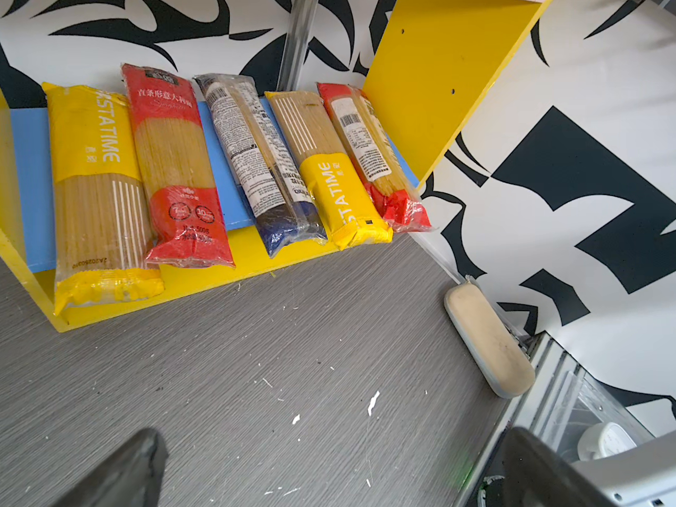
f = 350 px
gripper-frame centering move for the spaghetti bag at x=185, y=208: left by 13.6 centimetres and down by 3.2 centimetres
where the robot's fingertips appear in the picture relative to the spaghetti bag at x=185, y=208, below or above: below
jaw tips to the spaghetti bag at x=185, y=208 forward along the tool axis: 26.0 centimetres
